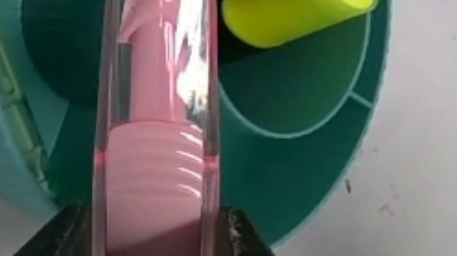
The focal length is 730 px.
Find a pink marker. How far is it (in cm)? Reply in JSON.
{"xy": [155, 161], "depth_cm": 14.0}
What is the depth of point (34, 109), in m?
0.242
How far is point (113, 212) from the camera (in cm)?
14.1
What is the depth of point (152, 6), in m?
0.140
